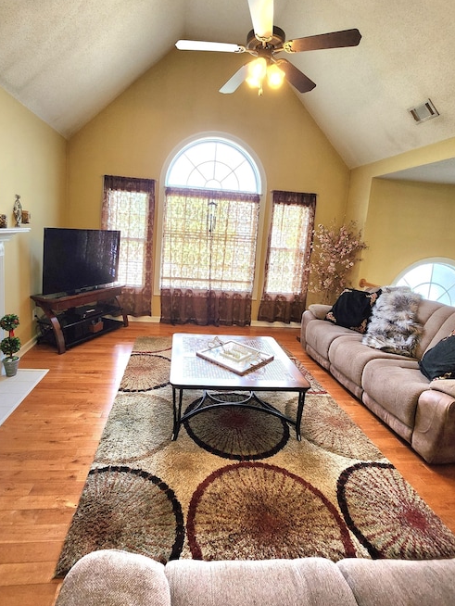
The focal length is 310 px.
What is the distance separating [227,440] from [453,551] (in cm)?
130

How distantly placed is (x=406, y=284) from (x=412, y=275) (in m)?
0.19

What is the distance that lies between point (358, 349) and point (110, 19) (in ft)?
12.5

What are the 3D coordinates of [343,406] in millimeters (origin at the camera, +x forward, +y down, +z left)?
(2937, 890, -1020)

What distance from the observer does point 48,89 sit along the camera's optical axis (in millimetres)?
2852

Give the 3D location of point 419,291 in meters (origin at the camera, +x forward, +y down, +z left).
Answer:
(5.20, -0.23, -3.09)

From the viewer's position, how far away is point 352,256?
454 cm

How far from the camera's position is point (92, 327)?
12.9ft

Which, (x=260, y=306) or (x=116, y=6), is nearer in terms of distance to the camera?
(x=116, y=6)

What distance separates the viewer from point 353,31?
1.67 metres

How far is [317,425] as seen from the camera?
261cm

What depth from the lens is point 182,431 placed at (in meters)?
2.39

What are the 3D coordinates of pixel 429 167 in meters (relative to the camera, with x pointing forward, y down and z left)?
(3.52, -1.57, -2.29)

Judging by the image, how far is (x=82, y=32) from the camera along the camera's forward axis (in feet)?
8.02

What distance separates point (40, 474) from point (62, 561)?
589mm

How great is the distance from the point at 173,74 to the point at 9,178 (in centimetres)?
269

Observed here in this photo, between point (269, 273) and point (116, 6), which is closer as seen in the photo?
point (116, 6)

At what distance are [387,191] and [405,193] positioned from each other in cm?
27

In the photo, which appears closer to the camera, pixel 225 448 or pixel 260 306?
pixel 225 448

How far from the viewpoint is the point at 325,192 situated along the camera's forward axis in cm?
474

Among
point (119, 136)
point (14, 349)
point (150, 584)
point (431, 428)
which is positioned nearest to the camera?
point (150, 584)

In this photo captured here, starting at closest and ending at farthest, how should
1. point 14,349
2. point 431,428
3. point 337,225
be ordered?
point 431,428
point 14,349
point 337,225

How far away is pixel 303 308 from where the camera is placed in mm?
5018
